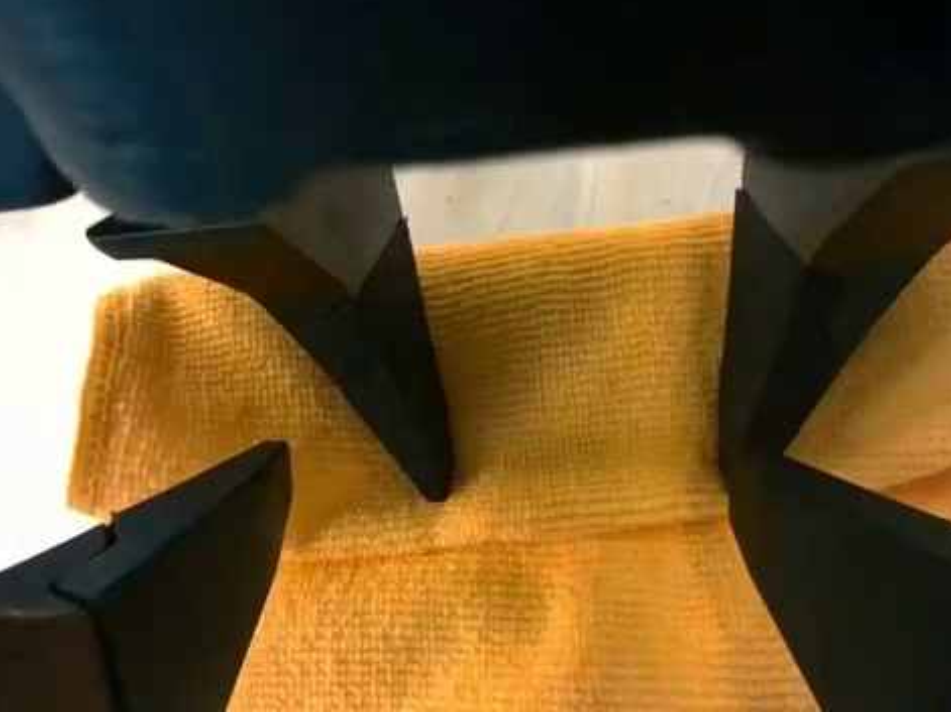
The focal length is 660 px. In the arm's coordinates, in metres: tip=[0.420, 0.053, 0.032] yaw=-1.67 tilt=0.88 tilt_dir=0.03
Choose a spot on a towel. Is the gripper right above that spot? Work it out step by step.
Towel: pixel (550, 594)
Going straight down, the gripper lands at: (512, 481)
Error right in the image ~ 0.005 m
Error up in the image ~ -0.018 m
Image right, in the arm's axes = (cos(yaw), sin(yaw)) = (cos(-1.67), sin(-1.67)) = (-0.099, -0.995)
Image up, in the arm's axes = (-sin(yaw), cos(yaw)) = (0.995, -0.099)
Move = error right * image right + error up * image up = 0.005 * (-0.099, -0.995) + (-0.018) * (0.995, -0.099) = (-0.018, -0.003) m
Goal = tip + move = (0.420, 0.053) + (-0.018, -0.003) = (0.402, 0.050) m
Length of the move = sqrt((-0.018)**2 + (-0.003)**2) = 0.018 m
Lined up (within 0.02 m)? 0.018 < 0.02, so yes
